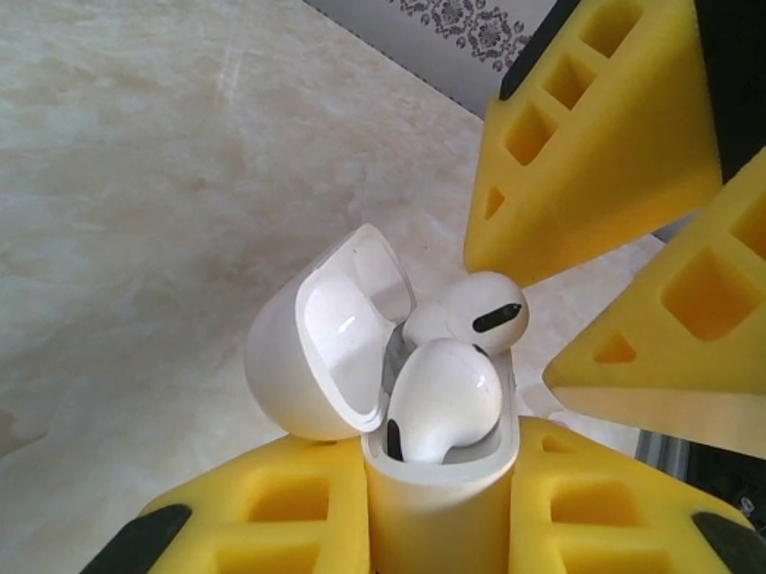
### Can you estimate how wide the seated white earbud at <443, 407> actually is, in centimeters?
Around 1.5 centimeters.

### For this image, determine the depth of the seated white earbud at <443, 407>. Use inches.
Around 2.9 inches.

